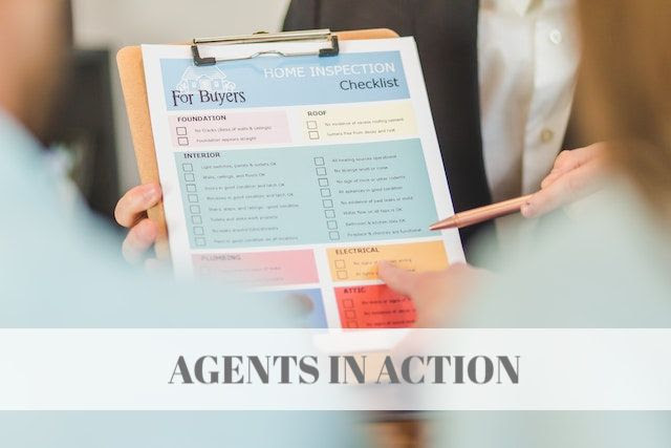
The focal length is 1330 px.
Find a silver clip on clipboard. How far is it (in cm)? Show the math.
Location: (268, 39)
Endpoints: (191, 49), (337, 40)
Span in the image = sqrt((337 - 191)^2 + (49 - 40)^2) = 146 px
True span ≈ 11.6 cm
Distance from the camera = focal length * true span / span in the image = 1330 * 11.6 / 146 = 105.7 cm
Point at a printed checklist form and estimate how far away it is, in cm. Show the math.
Location: (303, 173)
Endpoints: (146, 76), (460, 261)
Span in the image = sqrt((460 - 146)^2 + (261 - 76)^2) = 364 px
True span ≈ 27.9 cm
Distance from the camera = focal length * true span / span in the image = 1330 * 27.9 / 364 = 101.9 cm
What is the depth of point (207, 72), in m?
1.03
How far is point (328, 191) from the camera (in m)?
1.01
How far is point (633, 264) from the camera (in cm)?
78.2
